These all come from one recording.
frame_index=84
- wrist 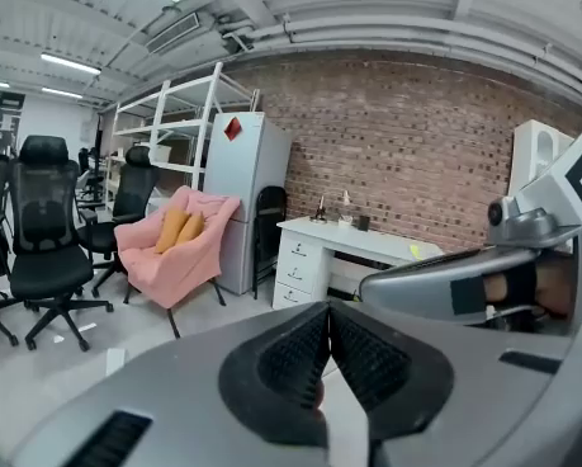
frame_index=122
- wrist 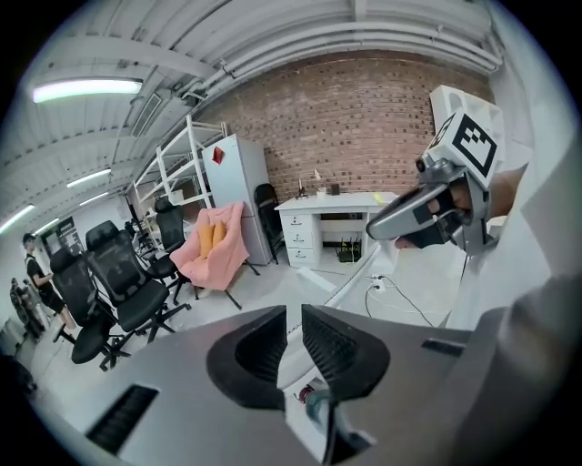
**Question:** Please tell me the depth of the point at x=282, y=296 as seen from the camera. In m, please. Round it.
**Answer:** 1.3 m

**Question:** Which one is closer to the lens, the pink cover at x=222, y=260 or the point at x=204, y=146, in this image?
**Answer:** The pink cover at x=222, y=260

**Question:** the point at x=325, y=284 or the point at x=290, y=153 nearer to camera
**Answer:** The point at x=325, y=284

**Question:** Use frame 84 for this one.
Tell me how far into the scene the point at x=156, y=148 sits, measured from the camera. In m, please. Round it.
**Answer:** 2.0 m

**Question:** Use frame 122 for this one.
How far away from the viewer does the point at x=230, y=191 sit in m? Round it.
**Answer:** 1.4 m

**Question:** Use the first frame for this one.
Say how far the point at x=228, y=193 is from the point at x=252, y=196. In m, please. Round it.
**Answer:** 0.2 m

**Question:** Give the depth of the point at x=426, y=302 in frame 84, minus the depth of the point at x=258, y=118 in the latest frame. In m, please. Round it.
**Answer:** -1.4 m

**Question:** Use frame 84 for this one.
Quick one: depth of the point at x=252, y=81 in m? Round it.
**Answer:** 2.0 m

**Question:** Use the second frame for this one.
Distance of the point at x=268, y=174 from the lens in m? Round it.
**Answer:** 1.8 m

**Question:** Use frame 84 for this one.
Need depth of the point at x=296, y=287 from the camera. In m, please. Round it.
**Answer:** 1.5 m

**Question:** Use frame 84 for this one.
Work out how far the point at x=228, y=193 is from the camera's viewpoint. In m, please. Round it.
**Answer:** 1.5 m

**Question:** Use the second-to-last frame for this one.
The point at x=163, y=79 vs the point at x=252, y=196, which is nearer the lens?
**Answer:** The point at x=252, y=196

